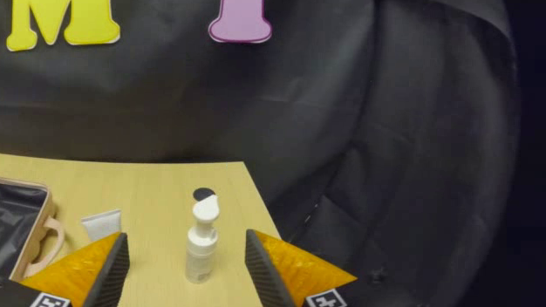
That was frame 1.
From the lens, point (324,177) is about 1060 millimetres away.
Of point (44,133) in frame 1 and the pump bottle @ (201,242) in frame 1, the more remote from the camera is point (44,133) in frame 1.
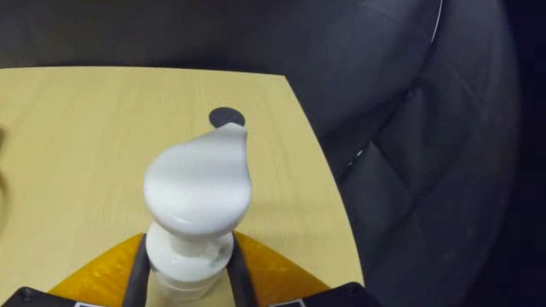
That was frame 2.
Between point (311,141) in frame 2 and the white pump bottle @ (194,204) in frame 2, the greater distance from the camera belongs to point (311,141) in frame 2.
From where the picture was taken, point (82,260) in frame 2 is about 221 millimetres away.
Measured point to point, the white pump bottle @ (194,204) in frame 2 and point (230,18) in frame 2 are 533 millimetres apart.
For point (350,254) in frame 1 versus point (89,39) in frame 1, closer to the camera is point (89,39) in frame 1.
